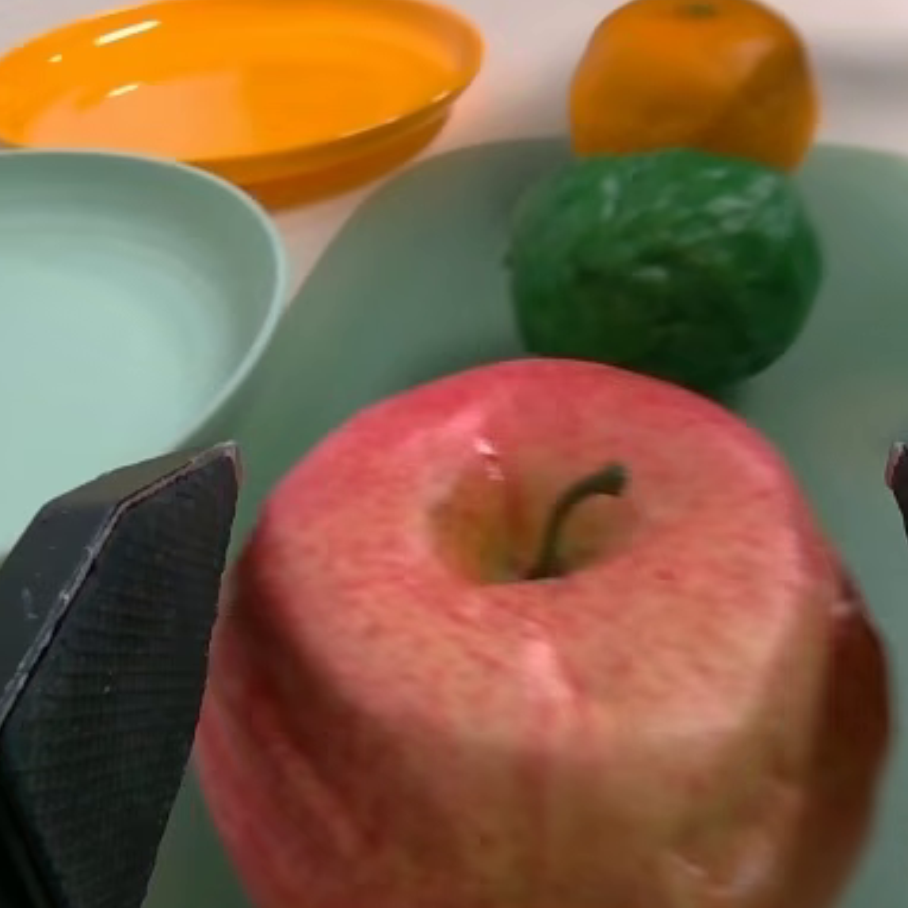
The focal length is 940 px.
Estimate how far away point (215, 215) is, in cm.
26.0
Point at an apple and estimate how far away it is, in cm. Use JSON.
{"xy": [538, 700], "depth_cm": 8.0}
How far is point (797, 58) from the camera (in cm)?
26.1
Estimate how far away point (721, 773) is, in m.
0.079
